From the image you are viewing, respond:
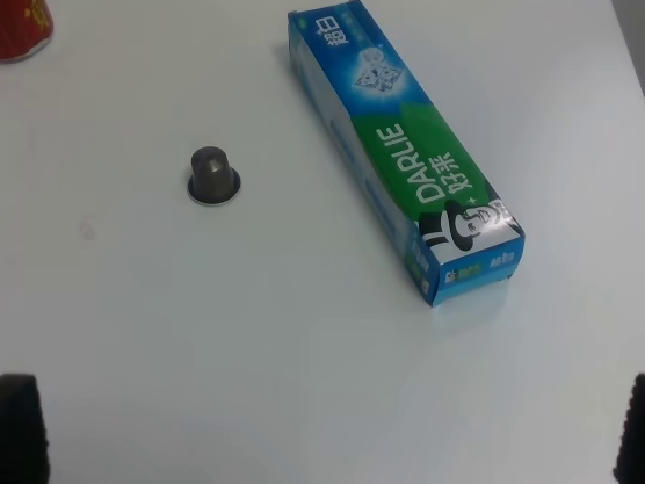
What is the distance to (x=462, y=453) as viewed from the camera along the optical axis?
36.6 cm

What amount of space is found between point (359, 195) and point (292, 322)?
107mm

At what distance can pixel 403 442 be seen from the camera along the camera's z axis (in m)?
0.369

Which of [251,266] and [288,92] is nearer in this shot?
[251,266]

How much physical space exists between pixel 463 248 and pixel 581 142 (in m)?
0.173

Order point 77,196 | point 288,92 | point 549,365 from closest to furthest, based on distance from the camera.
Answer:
1. point 549,365
2. point 77,196
3. point 288,92

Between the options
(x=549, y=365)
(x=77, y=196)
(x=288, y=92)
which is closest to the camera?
(x=549, y=365)

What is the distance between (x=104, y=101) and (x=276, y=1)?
0.176 meters

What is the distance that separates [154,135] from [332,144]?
0.412 ft

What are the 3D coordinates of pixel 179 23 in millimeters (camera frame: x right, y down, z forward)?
(-116, -177, 581)

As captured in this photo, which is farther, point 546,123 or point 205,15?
point 205,15

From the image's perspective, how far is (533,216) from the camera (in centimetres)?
46.4

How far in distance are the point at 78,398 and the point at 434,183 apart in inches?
9.18

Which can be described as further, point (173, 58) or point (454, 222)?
point (173, 58)

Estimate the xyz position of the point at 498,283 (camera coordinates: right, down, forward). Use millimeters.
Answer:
(107, 25, 431)

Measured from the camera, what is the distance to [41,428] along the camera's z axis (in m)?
0.119

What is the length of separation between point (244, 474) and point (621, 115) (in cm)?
37.3

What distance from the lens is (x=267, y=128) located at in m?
0.509

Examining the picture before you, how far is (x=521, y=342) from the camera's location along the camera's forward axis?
407 mm

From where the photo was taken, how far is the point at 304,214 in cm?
46.2

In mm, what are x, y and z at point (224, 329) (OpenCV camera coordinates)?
(-57, 50, 408)

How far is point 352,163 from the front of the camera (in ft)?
1.556

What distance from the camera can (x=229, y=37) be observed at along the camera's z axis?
1.876ft
